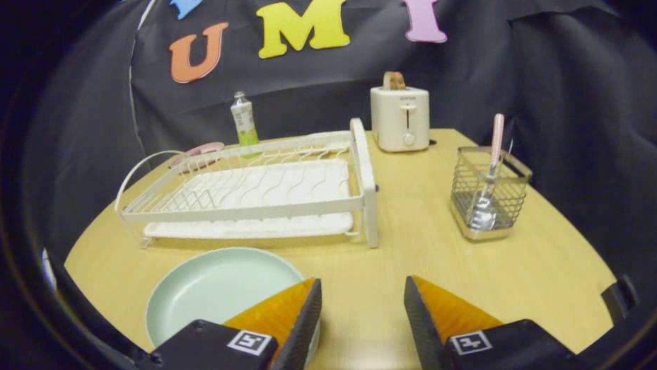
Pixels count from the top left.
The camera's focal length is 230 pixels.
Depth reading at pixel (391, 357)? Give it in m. Judging by eye, pixel (391, 357) is 0.115 metres from the camera.
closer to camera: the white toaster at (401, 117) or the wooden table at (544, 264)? Looking at the white toaster at (401, 117) and the wooden table at (544, 264), the camera sits closer to the wooden table.
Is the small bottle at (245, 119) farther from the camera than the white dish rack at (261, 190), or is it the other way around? Depth comparison of the small bottle at (245, 119) and the white dish rack at (261, 190): the farther is the small bottle.
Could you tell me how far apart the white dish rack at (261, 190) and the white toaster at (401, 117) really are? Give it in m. A straight line from the white dish rack at (261, 190) to the white toaster at (401, 117) would be 0.336 metres long.
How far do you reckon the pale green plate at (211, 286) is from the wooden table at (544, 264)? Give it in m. Measured point to point, the pale green plate at (211, 286) and the wooden table at (544, 264) are 0.371 metres apart.
